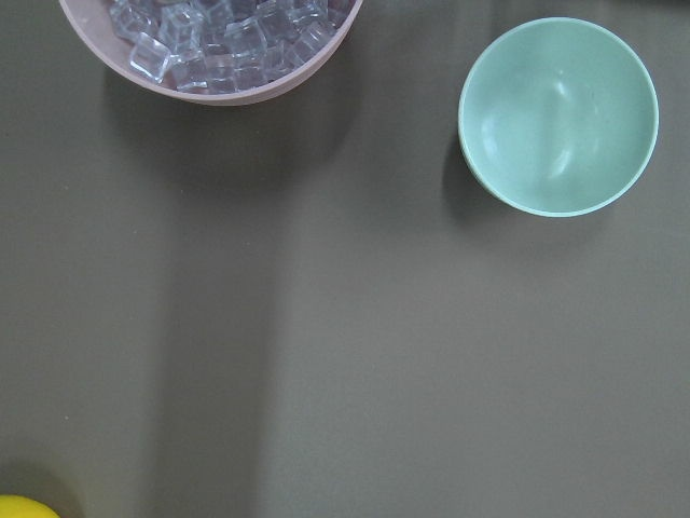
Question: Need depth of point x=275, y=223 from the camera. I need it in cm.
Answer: Its depth is about 39.6 centimeters.

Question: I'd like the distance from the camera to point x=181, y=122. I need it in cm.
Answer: 39.6 centimeters, roughly.

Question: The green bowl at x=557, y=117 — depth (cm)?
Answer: Looks like 38.7 centimeters.

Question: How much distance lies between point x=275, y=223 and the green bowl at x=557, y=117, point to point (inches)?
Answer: Somewhere around 9.3 inches.

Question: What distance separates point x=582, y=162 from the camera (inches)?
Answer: Approximately 15.0 inches.

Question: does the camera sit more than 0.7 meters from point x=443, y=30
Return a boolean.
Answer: False

